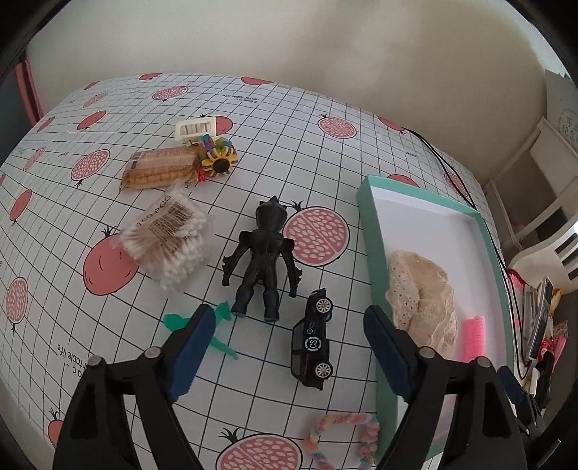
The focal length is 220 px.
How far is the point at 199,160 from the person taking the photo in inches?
7.87

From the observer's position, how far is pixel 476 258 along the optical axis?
0.794 feet

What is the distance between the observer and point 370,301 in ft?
0.612

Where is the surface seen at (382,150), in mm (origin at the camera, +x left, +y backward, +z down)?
(-150, -307, -155)

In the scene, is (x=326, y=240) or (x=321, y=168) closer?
(x=326, y=240)

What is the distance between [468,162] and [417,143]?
0.720ft

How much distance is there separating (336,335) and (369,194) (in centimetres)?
13.9

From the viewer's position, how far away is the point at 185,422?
4.45 inches

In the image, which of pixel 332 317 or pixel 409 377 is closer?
pixel 409 377

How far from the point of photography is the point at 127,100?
0.282 meters

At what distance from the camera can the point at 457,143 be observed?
0.383 m

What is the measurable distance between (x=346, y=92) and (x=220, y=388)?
21.54 inches

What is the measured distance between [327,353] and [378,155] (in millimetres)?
288

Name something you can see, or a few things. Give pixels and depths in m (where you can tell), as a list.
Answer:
- biscuit packet (159, 172): 0.186 m
- sunflower ornament (219, 157): 0.195 m
- pastel twisted hair tie (343, 438)
- black figurine (266, 257): 0.165 m
- pomegranate-print tablecloth (289, 145): 0.266 m
- black toy car (314, 344): 0.134 m

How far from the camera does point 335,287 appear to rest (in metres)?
0.187

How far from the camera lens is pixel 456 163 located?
37.2cm

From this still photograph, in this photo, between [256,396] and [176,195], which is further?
[176,195]

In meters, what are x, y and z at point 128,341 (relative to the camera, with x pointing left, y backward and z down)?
(0.127, -0.131, 0.075)
